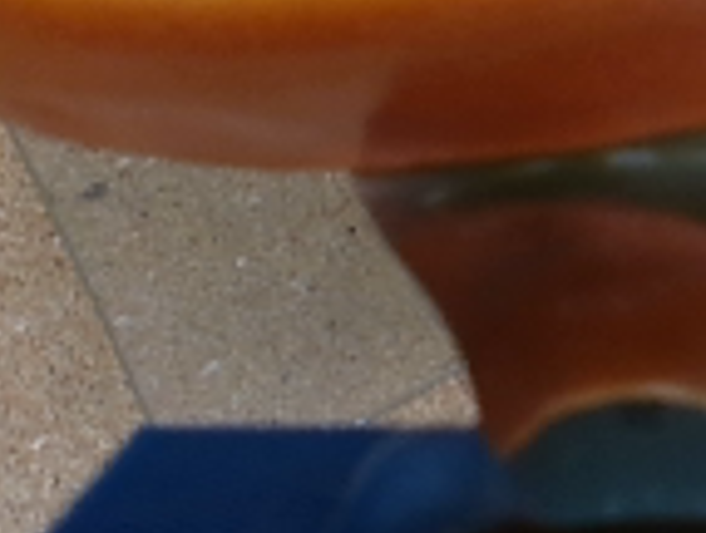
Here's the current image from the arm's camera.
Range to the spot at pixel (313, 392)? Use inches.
Approximately 13.5 in.
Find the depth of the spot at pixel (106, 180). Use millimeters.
Approximately 363 mm.
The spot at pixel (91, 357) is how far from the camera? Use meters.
Approximately 0.355 m.
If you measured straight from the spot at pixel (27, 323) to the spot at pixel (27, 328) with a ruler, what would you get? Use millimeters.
Approximately 1 mm.
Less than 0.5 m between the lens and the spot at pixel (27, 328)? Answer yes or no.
Yes.
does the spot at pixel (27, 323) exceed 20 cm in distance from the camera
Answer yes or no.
Yes.
